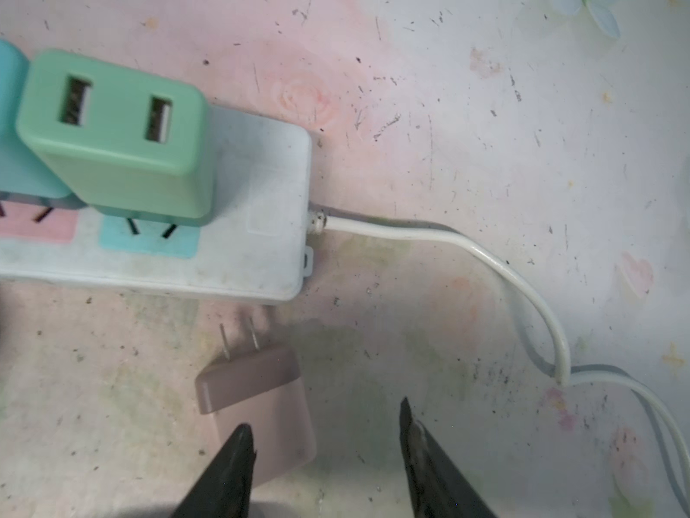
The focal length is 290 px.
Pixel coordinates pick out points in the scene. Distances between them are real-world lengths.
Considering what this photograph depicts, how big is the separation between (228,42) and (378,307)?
16.9 cm

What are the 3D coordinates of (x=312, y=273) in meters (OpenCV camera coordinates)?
(-0.018, 0.008, 0.159)

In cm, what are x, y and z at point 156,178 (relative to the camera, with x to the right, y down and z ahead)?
(-5.1, -2.0, 7.7)

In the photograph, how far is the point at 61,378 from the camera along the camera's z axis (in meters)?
0.113

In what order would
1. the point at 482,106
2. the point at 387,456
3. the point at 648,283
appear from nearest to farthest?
the point at 387,456
the point at 482,106
the point at 648,283

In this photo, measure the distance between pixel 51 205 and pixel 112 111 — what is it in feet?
0.178

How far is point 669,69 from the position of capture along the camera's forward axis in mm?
327

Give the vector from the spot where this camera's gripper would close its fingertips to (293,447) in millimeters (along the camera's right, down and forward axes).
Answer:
(-14, 19, 25)

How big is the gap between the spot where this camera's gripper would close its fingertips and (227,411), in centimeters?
4.4

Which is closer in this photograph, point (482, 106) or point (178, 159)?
point (178, 159)

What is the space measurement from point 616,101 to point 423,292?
10.60 inches

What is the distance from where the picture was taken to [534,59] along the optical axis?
25.9 cm

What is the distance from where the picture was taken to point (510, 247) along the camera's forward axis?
0.210 m

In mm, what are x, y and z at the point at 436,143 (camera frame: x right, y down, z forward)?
(62, -73, 207)

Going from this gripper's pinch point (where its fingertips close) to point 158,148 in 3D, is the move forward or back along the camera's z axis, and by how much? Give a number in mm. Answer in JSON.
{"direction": "back", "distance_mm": 19}

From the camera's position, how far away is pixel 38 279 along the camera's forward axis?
0.098 meters

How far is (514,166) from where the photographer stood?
0.227m

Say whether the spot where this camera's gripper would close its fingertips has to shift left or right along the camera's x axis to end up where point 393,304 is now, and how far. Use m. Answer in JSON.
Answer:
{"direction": "right", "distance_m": 0.035}

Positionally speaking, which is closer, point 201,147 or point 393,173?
point 201,147

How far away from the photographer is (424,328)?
17.5 cm

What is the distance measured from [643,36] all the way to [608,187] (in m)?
0.186

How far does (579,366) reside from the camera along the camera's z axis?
0.209 meters

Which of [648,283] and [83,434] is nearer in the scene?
[83,434]

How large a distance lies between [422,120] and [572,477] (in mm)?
236

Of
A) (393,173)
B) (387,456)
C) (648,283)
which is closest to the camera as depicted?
(387,456)

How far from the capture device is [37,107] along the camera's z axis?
6.5 cm

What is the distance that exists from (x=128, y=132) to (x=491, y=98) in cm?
24.6
